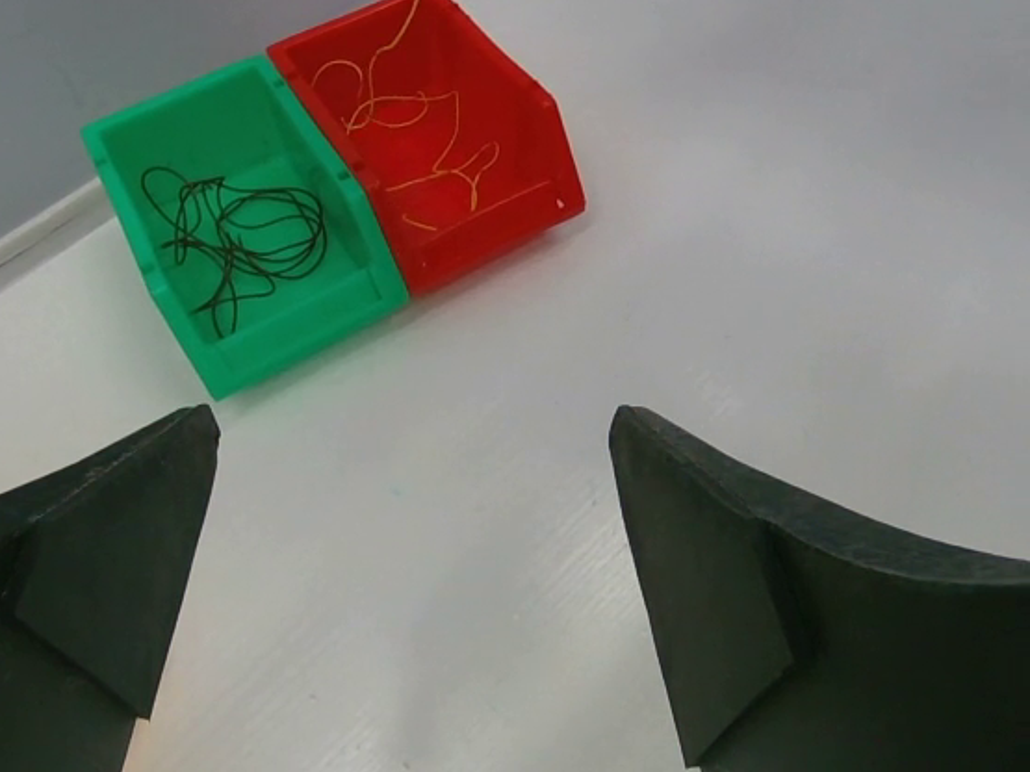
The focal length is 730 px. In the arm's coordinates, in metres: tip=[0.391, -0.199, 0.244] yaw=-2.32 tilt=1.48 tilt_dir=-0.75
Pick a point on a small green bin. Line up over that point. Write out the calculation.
Small green bin: pixel (236, 125)
Where the gripper would land: (479, 645)
Error right in the image: about -0.141 m
Error up in the image: about 0.306 m
Image right, in the arm's axes = (cos(yaw), sin(yaw)) = (cos(-2.32), sin(-2.32)) = (-0.681, -0.732)
Image up, in the arm's axes = (-sin(yaw), cos(yaw)) = (0.732, -0.681)
Move = error right * image right + error up * image up = -0.141 * (-0.681, -0.732) + 0.306 * (0.732, -0.681) = (0.320, -0.105) m
Goal = tip + move = (0.391, -0.199) + (0.320, -0.105) = (0.711, -0.304) m
Distance to move = sqrt(0.320^2 + (-0.105)^2) = 0.337 m
Lined up before moving (within 0.02 m)? 0.337 >= 0.02, so no
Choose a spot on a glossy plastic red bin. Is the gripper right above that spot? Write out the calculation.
Glossy plastic red bin: pixel (442, 236)
Where the gripper would land: (479, 645)
Error right in the image: about -0.009 m
Error up in the image: about 0.205 m
Image right, in the arm's axes = (cos(yaw), sin(yaw)) = (cos(-2.32), sin(-2.32)) = (-0.681, -0.732)
Image up, in the arm's axes = (-sin(yaw), cos(yaw)) = (0.732, -0.681)
Move = error right * image right + error up * image up = -0.009 * (-0.681, -0.732) + 0.205 * (0.732, -0.681) = (0.156, -0.133) m
Goal = tip + move = (0.391, -0.199) + (0.156, -0.133) = (0.547, -0.332) m
Distance to move = sqrt(0.156^2 + (-0.133)^2) = 0.205 m
Lined up (within 0.02 m)? 0.205 >= 0.02, so no
